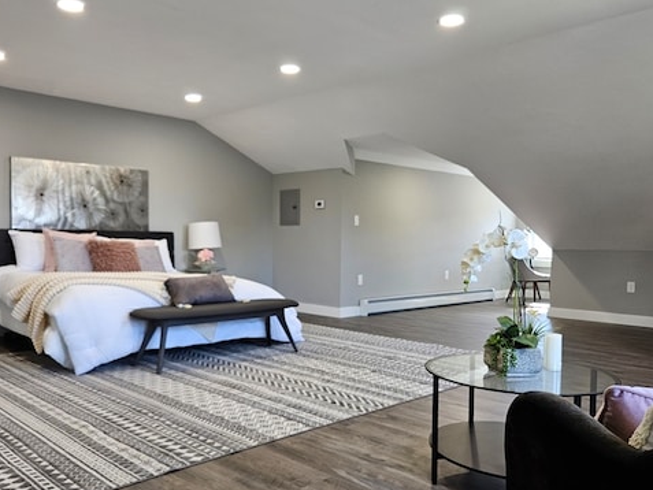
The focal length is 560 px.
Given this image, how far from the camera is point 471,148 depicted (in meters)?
5.54

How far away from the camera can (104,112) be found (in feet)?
19.6

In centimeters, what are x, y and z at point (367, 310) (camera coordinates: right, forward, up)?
(51, 707, -82)

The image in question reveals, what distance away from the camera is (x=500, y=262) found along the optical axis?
30.4 ft

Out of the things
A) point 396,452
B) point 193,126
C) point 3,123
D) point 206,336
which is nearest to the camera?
point 396,452

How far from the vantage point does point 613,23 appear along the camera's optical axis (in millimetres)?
3714

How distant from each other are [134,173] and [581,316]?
555cm

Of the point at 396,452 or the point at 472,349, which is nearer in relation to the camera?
the point at 396,452

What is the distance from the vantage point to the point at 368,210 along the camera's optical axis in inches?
282

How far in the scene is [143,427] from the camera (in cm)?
275

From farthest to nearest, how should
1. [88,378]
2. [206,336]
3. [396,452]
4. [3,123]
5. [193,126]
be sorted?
1. [193,126]
2. [3,123]
3. [206,336]
4. [88,378]
5. [396,452]

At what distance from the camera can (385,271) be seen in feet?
24.3

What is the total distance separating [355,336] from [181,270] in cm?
236

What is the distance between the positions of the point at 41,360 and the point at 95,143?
2.62m

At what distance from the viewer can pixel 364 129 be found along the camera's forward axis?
5.90m

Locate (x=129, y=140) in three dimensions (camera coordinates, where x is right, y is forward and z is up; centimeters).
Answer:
(-221, 619, 117)

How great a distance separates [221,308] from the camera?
13.7ft

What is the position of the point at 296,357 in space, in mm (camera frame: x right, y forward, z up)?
(-244, 4457, -906)

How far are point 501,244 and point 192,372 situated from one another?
2.50 meters

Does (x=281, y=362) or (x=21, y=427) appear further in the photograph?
(x=281, y=362)

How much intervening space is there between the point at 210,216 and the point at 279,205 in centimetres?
103

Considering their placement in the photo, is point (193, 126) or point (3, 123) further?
point (193, 126)

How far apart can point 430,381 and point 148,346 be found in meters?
2.07
